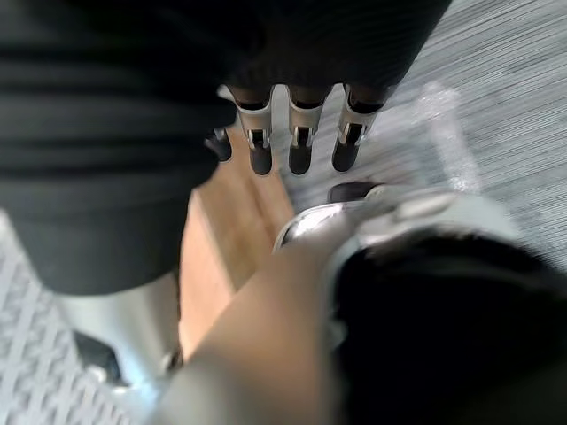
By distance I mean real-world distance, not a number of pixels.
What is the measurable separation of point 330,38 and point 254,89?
39 millimetres

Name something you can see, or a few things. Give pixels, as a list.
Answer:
- wooden board [235,240]

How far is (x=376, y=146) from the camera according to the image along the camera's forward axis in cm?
60.4

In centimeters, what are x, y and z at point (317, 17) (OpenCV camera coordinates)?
(0.9, -4.4, 5.8)

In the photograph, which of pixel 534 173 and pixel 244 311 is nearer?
pixel 244 311

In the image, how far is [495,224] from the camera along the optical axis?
0.431 feet

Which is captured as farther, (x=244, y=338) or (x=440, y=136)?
(x=440, y=136)

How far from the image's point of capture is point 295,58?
0.07 meters

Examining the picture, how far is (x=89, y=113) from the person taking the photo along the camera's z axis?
0.142ft

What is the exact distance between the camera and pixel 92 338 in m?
0.06

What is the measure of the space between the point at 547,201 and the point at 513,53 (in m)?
0.31

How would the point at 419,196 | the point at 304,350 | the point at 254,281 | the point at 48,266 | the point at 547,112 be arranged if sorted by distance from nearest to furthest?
the point at 48,266
the point at 304,350
the point at 254,281
the point at 419,196
the point at 547,112

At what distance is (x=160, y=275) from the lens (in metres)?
0.06

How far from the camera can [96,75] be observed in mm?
41

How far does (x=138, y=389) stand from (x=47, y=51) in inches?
2.95

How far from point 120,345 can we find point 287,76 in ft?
0.27

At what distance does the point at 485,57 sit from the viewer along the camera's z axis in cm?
54.2

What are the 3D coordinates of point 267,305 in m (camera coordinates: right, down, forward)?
(-0.003, 0.029, 0.094)
